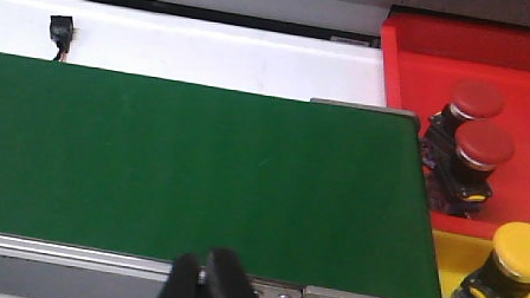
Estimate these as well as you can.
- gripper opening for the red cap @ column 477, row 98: 4 centimeters
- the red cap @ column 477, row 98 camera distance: 42 centimeters
